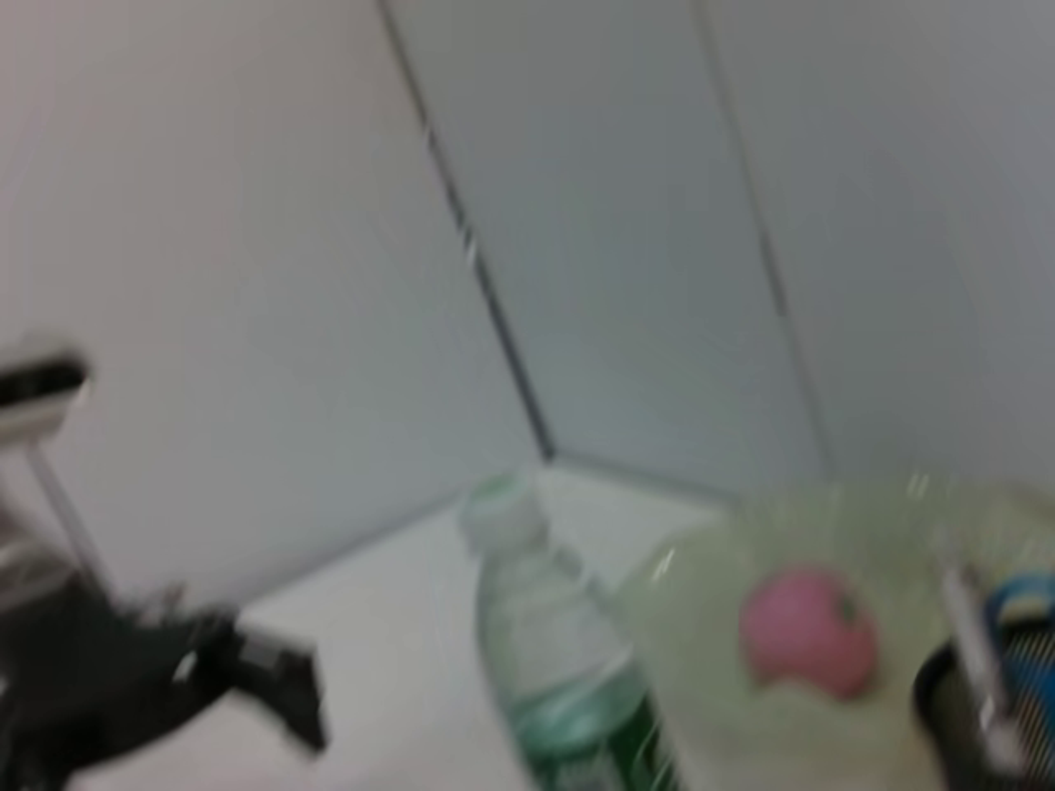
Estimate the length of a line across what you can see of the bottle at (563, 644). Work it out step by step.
True size ≈ 5.2 cm
Edge pixels: (487, 679), (613, 622)
Size in pixels = sqrt((613 - 487)^2 + (679 - 622)^2) = 138 px
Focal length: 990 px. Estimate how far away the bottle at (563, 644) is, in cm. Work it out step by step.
Depth = focal length * true size / size in pixels = 990 * 5.2 / 138 = 37.3 cm
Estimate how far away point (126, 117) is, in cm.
79.5
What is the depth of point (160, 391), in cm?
83.3
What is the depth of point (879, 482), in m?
0.555
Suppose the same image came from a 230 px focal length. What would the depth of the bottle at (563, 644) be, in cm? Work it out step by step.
Depth = focal length * true size / size in pixels = 230 * 5.2 / 138 = 8.7 cm
